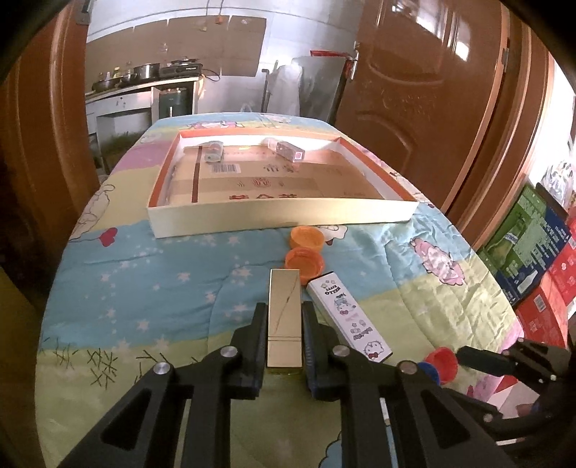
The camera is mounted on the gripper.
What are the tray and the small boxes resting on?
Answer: They're on a table with a colourful, cartoon-patterned cover.
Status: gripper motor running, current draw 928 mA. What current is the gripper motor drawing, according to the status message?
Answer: The gripper motor is drawing 928 mA.
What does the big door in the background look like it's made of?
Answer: It looks like it's made of brown wood.
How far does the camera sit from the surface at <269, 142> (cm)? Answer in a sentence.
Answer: I'd say 33.7 cm.
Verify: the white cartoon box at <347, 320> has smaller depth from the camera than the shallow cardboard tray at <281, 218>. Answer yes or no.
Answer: yes
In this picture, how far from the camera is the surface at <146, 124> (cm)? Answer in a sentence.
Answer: It's 133.4 cm away.
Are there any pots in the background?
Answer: Yes, there are.
